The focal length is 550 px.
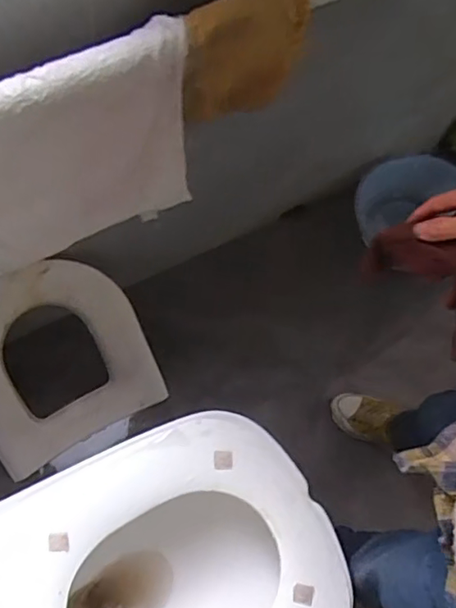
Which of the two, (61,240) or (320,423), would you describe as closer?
(61,240)

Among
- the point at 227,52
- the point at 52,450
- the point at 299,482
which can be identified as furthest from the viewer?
the point at 52,450

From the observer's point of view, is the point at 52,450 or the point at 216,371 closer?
the point at 52,450

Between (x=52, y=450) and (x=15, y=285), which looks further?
(x=52, y=450)

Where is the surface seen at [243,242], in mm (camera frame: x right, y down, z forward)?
(39, -159, 1487)

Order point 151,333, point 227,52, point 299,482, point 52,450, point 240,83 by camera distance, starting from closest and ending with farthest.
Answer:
point 227,52 → point 240,83 → point 299,482 → point 52,450 → point 151,333

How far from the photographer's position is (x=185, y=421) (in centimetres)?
82.7

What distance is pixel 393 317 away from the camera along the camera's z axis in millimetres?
1513

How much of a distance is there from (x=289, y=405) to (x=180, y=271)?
438 millimetres

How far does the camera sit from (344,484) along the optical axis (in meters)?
1.29

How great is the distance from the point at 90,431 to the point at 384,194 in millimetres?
1004

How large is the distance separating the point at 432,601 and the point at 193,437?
1.238 feet

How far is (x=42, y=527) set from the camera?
28.58 inches

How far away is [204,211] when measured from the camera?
129.2 centimetres

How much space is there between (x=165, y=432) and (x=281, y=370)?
25.64 inches

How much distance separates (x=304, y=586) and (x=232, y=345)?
28.59 inches

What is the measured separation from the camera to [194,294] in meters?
1.42

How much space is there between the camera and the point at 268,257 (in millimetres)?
1501

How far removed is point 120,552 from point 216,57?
0.77 metres

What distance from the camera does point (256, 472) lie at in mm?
809

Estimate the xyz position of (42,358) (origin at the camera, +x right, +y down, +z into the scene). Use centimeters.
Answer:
(-44.2, 12.9, 128.2)

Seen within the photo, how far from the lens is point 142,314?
1.35 metres

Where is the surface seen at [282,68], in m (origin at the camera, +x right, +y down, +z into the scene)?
(0.070, -0.305, 0.762)
